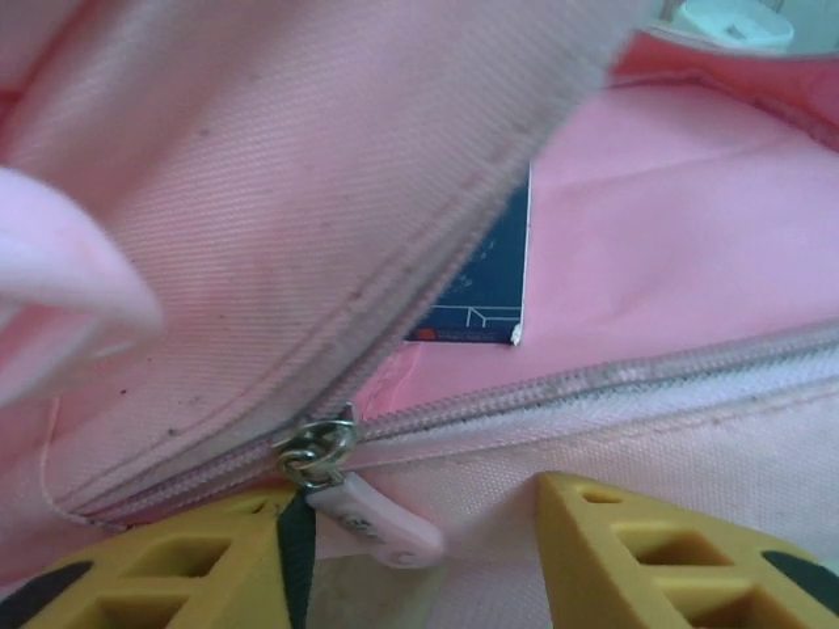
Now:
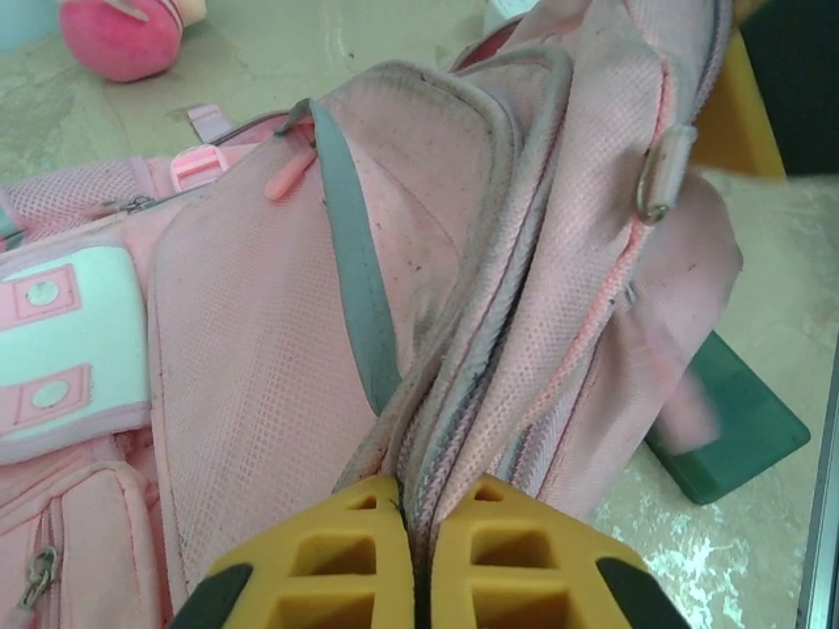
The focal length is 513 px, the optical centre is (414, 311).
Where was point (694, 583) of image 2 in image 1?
out of view
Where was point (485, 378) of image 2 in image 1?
moved
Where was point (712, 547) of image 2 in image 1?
out of view
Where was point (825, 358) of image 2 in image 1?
out of view
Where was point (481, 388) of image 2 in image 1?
moved
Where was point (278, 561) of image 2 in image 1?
on the gripper
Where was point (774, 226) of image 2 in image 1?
out of view
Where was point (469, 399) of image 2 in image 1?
moved
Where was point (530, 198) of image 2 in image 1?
moved
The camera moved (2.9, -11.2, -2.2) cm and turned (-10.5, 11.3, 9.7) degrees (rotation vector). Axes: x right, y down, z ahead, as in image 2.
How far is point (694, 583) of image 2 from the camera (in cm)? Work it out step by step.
In image 1: out of view, so can't triangulate
Estimated depth: about 24.6 cm
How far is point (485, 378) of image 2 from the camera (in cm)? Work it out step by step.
In image 1: it moved, so can't triangulate
Estimated depth: about 7.5 cm
